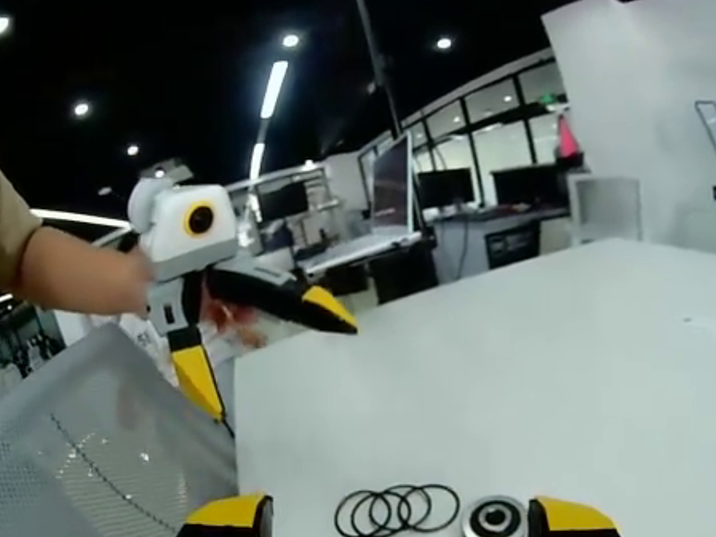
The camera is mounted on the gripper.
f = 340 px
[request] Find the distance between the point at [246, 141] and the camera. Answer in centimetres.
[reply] Roughly 381.1 centimetres
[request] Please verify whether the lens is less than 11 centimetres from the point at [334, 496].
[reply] Nope
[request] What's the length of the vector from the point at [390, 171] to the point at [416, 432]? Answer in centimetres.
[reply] Roughly 68.4 centimetres
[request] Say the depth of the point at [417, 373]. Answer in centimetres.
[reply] Roughly 37.4 centimetres
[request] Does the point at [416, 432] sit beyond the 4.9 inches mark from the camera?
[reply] Yep
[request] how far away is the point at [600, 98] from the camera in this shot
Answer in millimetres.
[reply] Roughly 1566 millimetres
